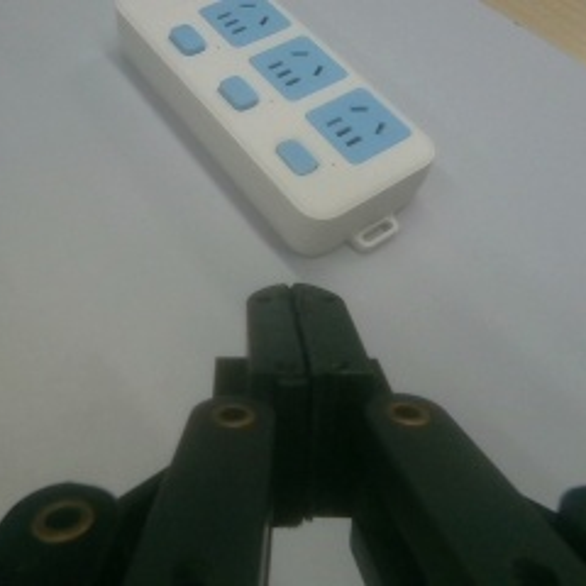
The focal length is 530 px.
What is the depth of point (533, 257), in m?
0.234
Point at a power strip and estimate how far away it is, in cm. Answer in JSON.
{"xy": [313, 145], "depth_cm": 22.0}
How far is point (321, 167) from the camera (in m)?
0.214
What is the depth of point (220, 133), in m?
0.228
